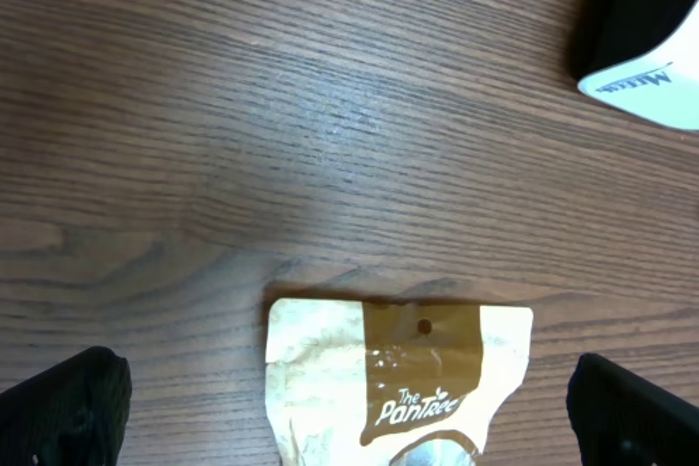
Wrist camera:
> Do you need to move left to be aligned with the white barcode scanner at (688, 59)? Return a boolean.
false
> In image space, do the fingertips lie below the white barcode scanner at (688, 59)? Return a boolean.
true
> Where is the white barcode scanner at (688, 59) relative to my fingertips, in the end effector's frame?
13.6 cm to the right, then 4.9 cm up, then 11.4 cm forward
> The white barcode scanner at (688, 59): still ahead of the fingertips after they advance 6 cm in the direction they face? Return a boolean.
true
